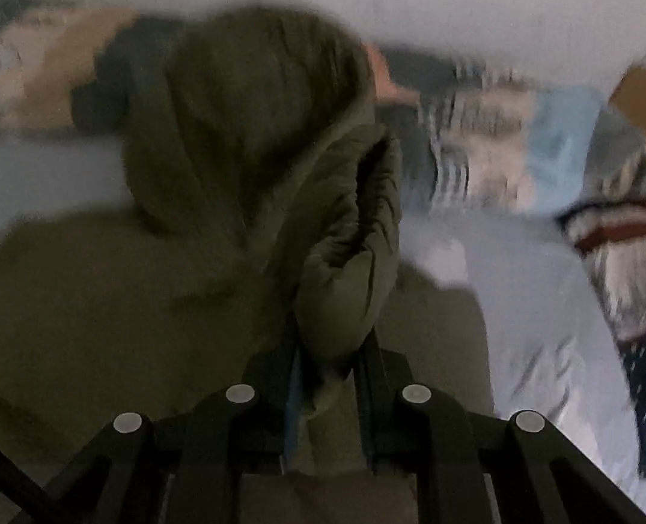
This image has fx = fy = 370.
Between the surface at <534, 246> and the surface at <549, 64>, the one closer to the camera is the surface at <534, 246>.
The surface at <425, 143> lies at roughly 54.8 cm from the camera.
Straight-line distance, the surface at <534, 246> to the surface at <425, 143>: 28.1 cm.
Going straight from the surface at <234, 8> to the surface at <366, 319> covers 38.1 cm.
The surface at <234, 8> appears at a camera distance of 32.9 cm.
The camera's distance to the surface at <226, 322> is greater than its distance to the surface at <366, 319> by 21.4 cm.
